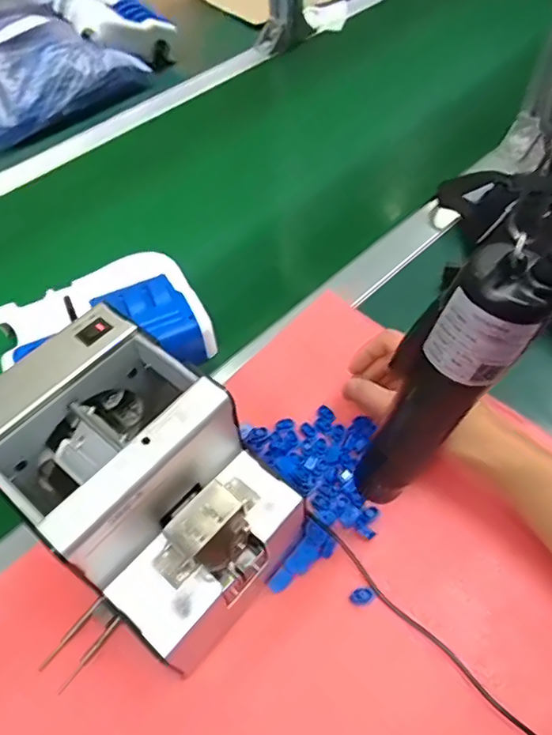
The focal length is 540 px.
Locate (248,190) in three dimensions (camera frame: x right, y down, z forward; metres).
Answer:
(-0.072, -0.470, 1.441)

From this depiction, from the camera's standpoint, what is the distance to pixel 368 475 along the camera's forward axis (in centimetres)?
35.5

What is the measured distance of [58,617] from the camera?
38.5cm

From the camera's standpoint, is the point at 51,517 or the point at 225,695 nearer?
the point at 51,517

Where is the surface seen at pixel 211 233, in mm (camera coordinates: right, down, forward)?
(-178, -371, 1508)

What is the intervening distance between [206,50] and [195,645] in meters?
1.042

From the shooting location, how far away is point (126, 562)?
0.325m

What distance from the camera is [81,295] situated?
526 millimetres

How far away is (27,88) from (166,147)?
610mm

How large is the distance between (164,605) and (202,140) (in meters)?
1.241

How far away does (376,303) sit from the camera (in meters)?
0.533

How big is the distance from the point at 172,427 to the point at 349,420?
0.196 m

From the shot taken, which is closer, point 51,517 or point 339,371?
point 51,517

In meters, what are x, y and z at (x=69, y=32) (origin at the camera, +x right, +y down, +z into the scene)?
(-0.301, -0.487, 0.793)

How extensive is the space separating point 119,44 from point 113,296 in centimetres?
55.5

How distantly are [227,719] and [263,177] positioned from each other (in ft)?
4.204

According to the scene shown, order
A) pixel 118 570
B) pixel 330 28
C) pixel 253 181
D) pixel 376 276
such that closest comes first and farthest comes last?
pixel 118 570, pixel 376 276, pixel 330 28, pixel 253 181

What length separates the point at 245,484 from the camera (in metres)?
0.352

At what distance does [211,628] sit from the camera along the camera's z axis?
15.08 inches

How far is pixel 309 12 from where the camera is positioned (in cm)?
99.9

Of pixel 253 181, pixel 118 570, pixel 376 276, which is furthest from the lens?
pixel 253 181

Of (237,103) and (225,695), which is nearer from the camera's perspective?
(225,695)

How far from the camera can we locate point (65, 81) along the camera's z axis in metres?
0.762
